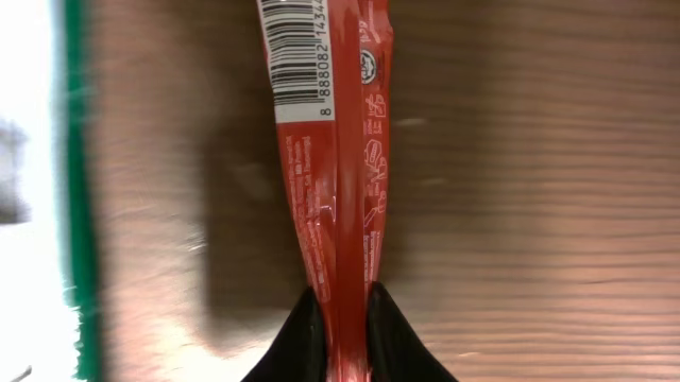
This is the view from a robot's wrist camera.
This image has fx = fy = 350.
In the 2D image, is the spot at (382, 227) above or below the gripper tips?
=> The spot at (382, 227) appears above the gripper tips in the 2D image.
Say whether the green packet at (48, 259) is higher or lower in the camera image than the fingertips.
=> In the camera image, the green packet at (48, 259) appears higher than the fingertips.
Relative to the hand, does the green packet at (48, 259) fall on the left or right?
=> I'm going with left.
